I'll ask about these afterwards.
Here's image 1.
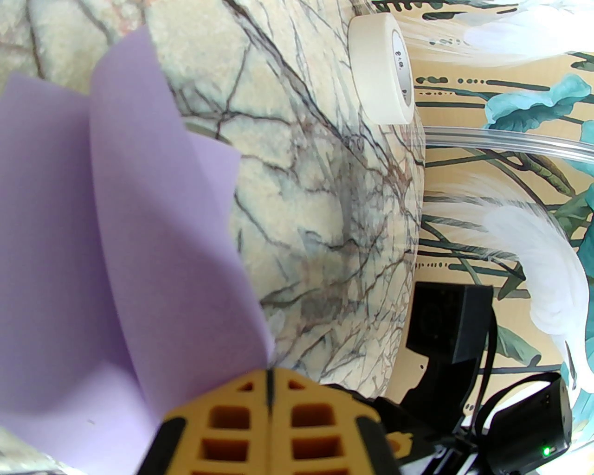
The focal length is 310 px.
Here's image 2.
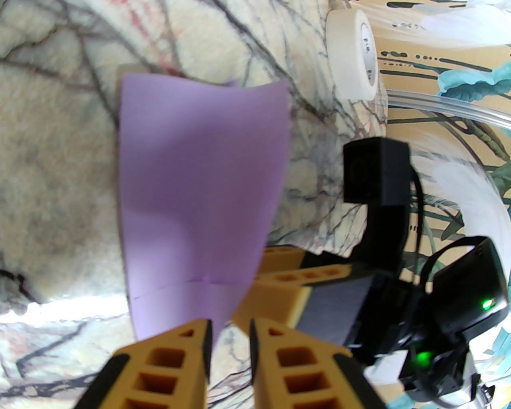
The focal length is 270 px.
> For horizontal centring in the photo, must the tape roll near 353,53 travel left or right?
left
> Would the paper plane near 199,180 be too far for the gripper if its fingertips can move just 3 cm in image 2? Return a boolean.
true
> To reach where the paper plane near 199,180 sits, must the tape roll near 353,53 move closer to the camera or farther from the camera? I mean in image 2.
closer
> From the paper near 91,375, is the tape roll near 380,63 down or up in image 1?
up
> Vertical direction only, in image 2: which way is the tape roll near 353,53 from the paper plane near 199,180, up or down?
up
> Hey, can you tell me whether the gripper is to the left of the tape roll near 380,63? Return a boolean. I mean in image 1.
true
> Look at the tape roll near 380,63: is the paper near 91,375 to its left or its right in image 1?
left
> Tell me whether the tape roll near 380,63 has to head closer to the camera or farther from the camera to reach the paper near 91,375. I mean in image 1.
closer
